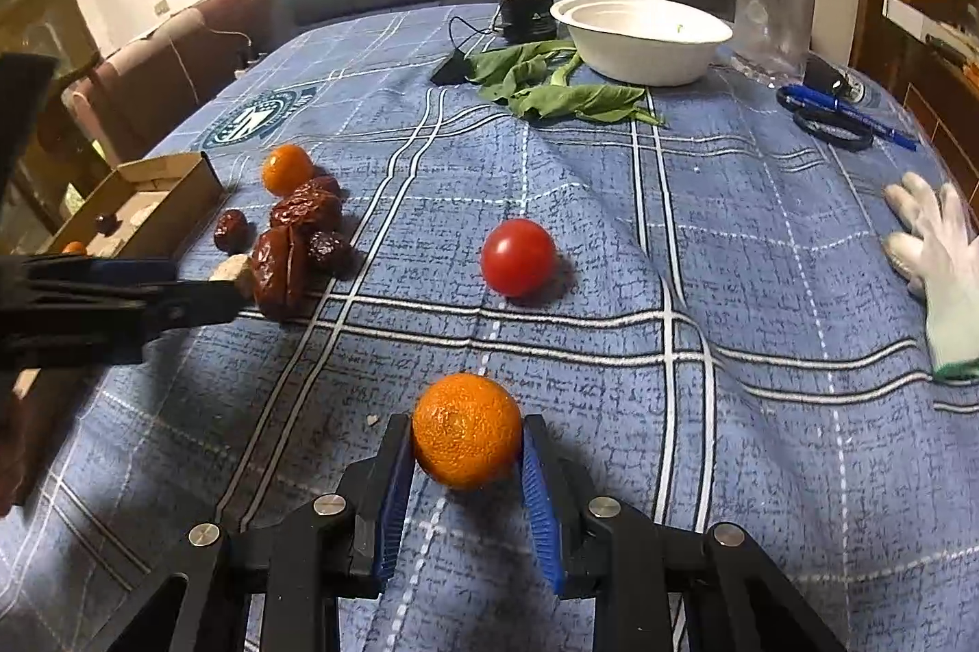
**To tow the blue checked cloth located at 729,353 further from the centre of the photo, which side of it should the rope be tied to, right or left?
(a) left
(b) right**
(b) right

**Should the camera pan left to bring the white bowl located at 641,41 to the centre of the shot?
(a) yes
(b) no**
(b) no

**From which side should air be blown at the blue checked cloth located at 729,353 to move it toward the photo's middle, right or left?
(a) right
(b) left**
(a) right

